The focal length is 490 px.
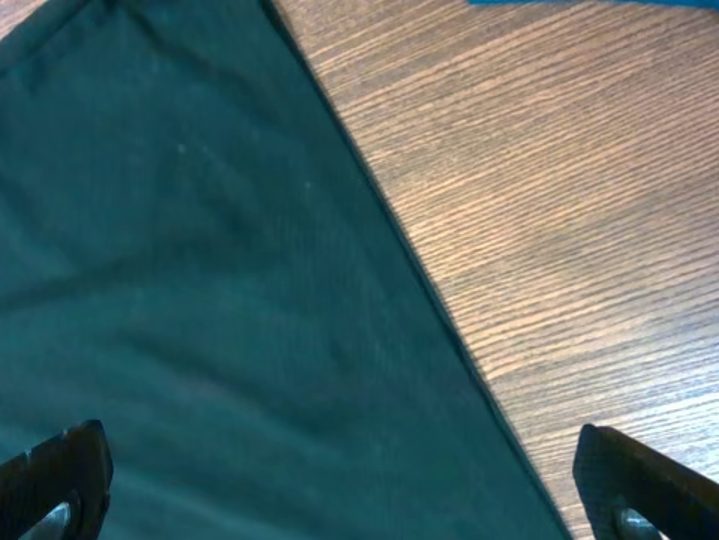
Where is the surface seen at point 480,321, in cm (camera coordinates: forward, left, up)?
(22.0, -5.4, -2.3)

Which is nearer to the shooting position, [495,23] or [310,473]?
[495,23]

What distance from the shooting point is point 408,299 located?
0.740ft

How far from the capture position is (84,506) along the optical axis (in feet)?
0.275

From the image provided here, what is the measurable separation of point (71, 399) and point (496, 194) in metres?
0.250

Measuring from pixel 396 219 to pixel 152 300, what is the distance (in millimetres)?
134

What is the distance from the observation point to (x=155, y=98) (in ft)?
0.789

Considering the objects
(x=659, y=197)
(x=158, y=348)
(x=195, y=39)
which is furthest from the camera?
(x=158, y=348)

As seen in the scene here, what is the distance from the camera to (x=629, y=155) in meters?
0.202

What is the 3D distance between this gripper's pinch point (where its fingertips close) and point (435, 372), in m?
0.137

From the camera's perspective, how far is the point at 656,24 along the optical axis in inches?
7.68

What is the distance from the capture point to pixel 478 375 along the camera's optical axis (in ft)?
0.730

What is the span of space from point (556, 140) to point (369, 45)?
0.303 ft

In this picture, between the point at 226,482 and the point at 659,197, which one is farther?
the point at 226,482

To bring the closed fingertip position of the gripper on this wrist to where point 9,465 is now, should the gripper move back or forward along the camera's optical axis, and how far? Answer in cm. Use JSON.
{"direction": "back", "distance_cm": 2.4}

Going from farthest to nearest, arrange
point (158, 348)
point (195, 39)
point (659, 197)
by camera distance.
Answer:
point (158, 348)
point (195, 39)
point (659, 197)

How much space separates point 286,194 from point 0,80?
0.174 metres

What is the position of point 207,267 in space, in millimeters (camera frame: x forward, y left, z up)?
(244, 76, 1)

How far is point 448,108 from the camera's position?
214 mm

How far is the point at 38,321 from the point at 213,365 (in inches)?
4.25

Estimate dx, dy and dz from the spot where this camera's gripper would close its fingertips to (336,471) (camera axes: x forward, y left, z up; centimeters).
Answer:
(14.5, 1.0, -6.5)

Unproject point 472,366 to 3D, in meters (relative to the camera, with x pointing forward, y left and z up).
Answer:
(0.223, -0.052, -0.044)

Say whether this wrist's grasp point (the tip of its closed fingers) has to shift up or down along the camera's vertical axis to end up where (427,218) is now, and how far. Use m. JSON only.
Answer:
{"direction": "up", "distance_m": 0.058}

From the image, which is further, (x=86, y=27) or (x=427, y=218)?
(x=86, y=27)

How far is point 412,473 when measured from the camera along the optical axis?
23.3cm

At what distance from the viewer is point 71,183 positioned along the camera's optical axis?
0.255 meters

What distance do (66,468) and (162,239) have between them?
183 mm
